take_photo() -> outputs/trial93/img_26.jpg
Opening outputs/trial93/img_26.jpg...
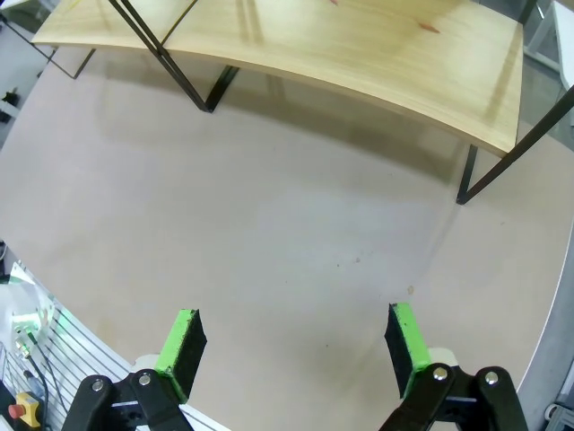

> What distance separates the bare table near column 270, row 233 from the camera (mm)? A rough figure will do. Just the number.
429
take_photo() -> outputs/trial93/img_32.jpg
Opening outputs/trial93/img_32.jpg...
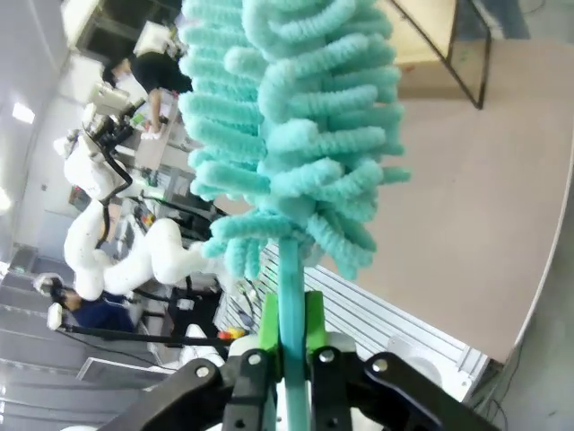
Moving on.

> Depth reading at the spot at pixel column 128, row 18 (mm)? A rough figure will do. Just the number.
5126
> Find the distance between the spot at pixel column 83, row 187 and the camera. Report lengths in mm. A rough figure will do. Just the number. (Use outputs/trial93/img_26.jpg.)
508
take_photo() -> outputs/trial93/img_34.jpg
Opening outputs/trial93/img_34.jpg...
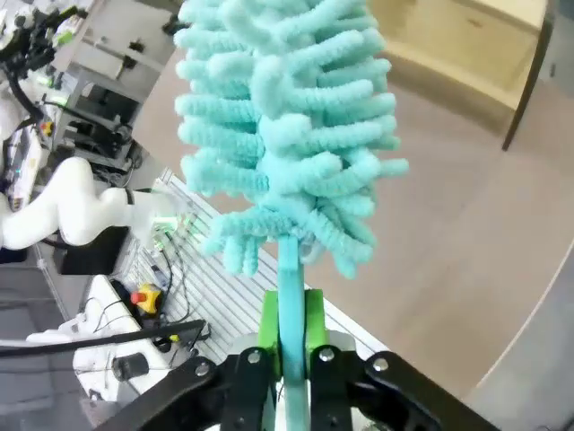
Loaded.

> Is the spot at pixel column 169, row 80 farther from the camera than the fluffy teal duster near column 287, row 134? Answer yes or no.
Yes.
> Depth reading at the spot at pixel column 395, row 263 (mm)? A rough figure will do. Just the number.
561
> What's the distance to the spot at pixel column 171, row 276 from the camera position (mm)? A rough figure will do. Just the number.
1024
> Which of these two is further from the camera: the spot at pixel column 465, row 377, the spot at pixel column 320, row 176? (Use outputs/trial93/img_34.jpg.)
spot at pixel column 465, row 377
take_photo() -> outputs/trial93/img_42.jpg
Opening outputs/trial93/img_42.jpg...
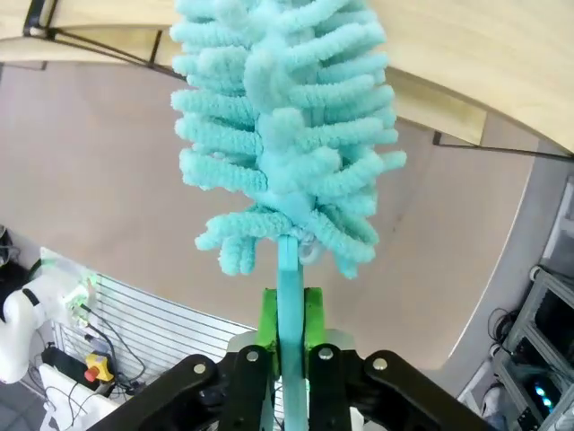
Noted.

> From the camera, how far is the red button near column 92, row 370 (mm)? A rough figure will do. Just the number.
814
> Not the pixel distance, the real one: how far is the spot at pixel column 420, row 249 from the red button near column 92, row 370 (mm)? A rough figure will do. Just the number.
983
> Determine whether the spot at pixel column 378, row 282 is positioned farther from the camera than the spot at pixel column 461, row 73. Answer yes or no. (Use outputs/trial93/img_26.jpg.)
Yes.
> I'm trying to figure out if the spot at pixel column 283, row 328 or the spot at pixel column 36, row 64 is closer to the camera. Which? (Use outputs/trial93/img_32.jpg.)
spot at pixel column 283, row 328
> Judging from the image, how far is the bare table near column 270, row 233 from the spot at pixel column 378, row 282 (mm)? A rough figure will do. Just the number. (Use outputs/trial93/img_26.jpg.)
155
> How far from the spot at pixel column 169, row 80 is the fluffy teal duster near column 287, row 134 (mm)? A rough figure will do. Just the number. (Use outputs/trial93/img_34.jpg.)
1009
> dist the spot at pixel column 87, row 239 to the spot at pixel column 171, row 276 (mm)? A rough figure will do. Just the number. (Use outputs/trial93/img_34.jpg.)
343
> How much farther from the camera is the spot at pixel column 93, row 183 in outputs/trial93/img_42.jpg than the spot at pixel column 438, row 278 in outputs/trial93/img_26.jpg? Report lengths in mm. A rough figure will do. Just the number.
184
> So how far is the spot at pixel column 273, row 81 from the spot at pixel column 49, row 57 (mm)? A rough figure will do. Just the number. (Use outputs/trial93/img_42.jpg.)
483
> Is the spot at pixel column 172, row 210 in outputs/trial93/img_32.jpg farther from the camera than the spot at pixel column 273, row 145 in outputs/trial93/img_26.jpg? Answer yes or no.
Yes.
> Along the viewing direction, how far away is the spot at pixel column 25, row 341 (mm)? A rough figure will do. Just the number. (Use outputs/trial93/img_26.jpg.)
582
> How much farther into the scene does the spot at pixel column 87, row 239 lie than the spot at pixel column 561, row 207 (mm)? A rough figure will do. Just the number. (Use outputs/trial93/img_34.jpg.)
328
